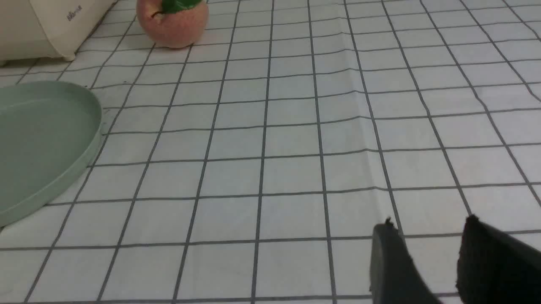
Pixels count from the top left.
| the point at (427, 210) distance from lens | 10in |
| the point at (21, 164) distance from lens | 13in |
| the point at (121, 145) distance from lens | 13in |
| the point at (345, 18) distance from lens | 19in |
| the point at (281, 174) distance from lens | 12in |
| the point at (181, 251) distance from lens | 10in |
